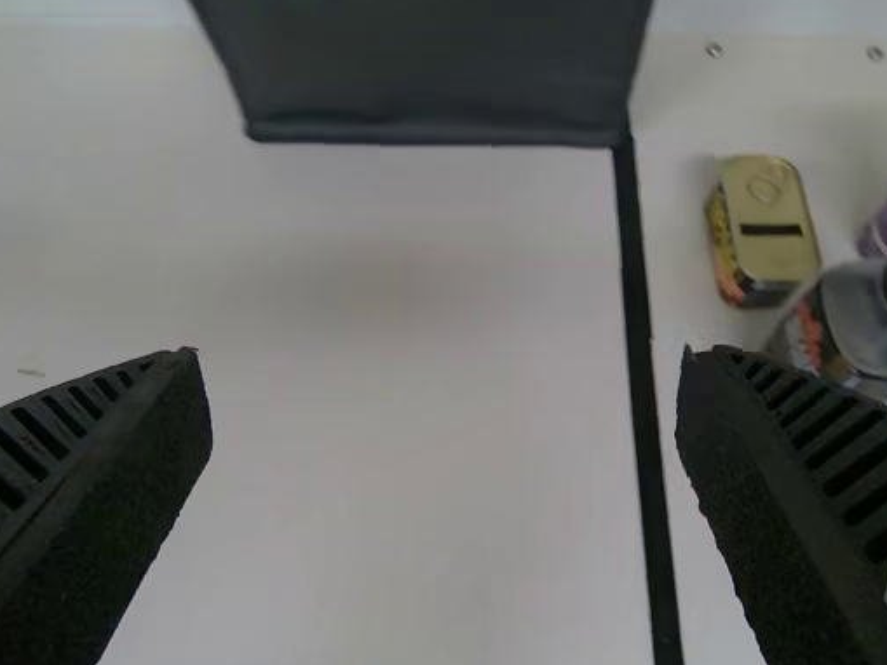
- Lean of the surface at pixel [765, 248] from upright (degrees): 89
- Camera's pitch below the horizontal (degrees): 66
